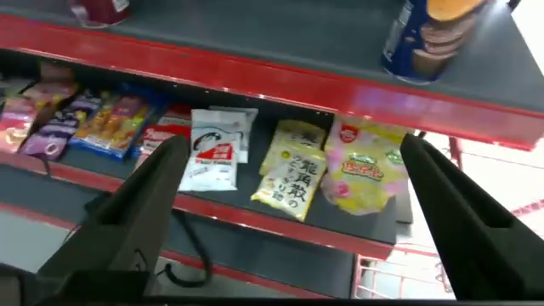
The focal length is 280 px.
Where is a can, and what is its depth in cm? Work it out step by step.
Pixel: (435, 22)
Opposite edges: (399, 15), (458, 48)
Apparent size = sqrt((458 - 399)^2 + (48 - 15)^2) = 68 px
True size: about 5.6 cm
Depth = focal length * true size / apparent size = 280 * 5.6 / 68 = 23.1 cm
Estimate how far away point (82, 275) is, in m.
0.063
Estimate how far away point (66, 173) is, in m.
0.721
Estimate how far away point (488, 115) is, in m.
0.266
